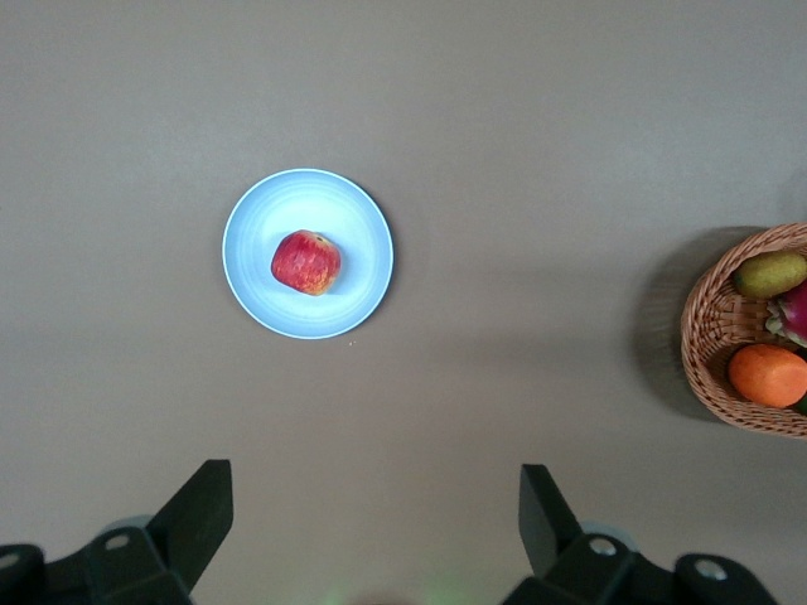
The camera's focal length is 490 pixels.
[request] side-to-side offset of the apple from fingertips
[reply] Left: 98 millimetres.
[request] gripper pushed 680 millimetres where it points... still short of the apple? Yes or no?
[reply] No.
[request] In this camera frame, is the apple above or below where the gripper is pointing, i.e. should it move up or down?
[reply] Up.
